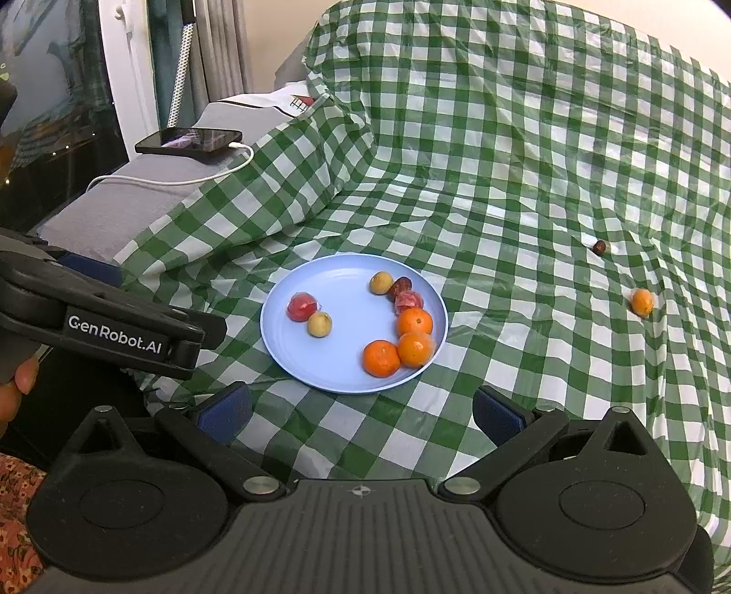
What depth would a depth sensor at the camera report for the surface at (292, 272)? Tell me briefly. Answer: I'd say 15.8 inches.
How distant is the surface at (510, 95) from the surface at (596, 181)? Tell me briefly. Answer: Just about 9.5 inches.
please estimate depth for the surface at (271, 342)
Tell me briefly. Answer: That's 13.4 inches.
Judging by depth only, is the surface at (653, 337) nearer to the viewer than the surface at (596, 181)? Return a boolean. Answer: True
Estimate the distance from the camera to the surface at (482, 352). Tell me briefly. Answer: It's about 13.8 inches away.
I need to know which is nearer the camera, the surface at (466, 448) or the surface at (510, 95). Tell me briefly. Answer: The surface at (466, 448) sits closer.
